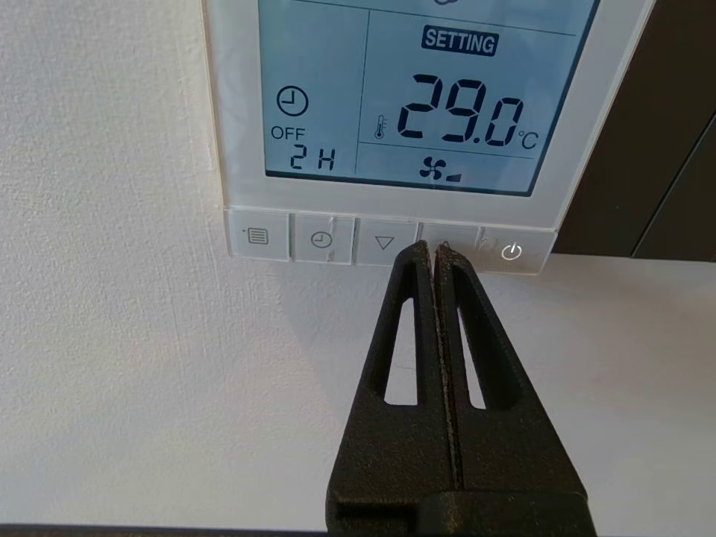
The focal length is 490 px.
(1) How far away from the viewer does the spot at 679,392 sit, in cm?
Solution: Around 19.3 cm
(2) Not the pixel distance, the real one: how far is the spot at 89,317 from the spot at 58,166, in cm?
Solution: Around 5.5 cm
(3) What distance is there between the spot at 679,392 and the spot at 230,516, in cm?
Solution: Around 22.1 cm
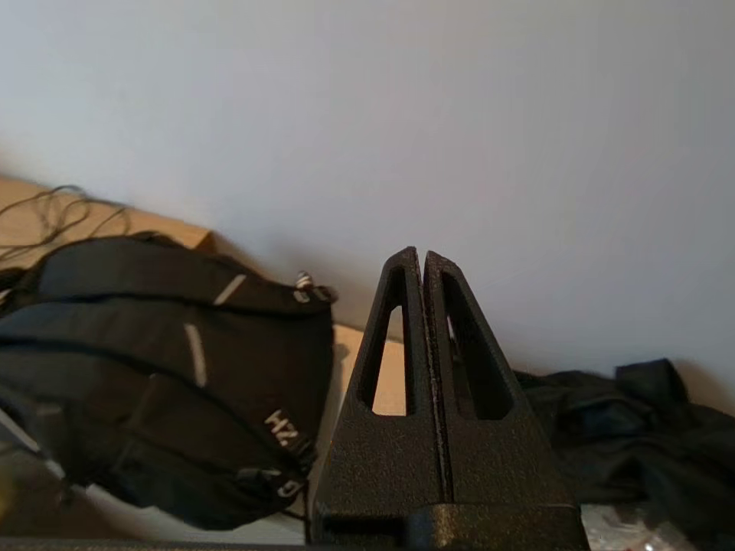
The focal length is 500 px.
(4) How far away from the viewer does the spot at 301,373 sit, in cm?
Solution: Around 63.0 cm
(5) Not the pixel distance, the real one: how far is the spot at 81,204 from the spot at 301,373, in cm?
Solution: Around 55.9 cm
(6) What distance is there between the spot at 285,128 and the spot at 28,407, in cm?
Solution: Around 43.2 cm
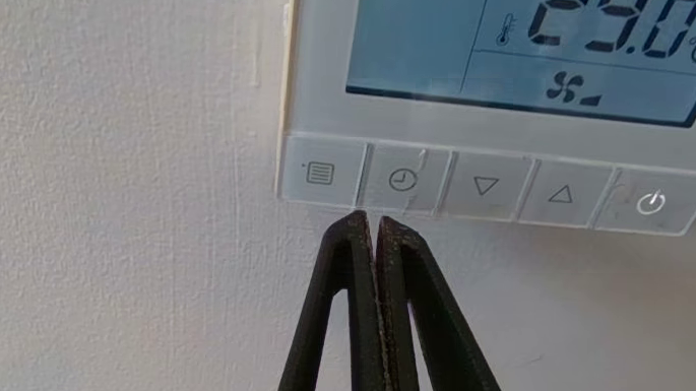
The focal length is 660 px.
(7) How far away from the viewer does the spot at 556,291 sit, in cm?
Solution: Around 17.1 cm
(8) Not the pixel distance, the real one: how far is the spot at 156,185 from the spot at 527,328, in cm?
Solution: Around 10.3 cm
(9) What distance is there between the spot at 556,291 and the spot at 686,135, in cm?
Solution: Around 5.8 cm
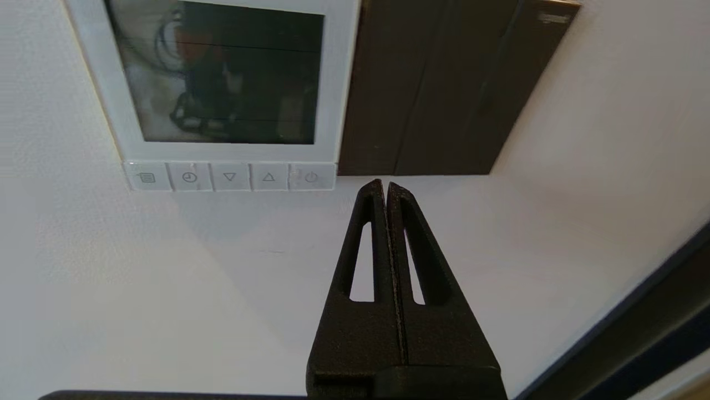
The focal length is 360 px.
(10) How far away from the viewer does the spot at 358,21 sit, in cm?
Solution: Around 12.2 cm
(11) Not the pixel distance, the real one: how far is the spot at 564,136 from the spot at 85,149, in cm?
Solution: Around 22.7 cm
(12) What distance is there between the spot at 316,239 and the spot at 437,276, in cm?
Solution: Around 12.5 cm
